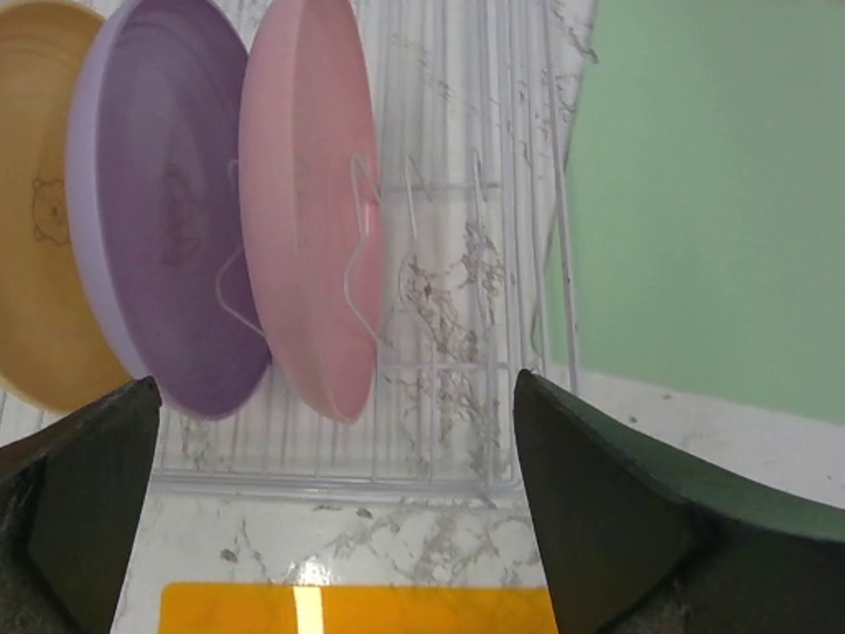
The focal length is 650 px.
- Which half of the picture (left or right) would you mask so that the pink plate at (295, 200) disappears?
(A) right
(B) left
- (B) left
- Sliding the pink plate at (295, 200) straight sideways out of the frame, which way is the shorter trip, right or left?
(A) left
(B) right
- (A) left
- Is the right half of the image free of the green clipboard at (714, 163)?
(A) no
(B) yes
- (A) no
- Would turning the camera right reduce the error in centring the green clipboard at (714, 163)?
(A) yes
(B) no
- (A) yes
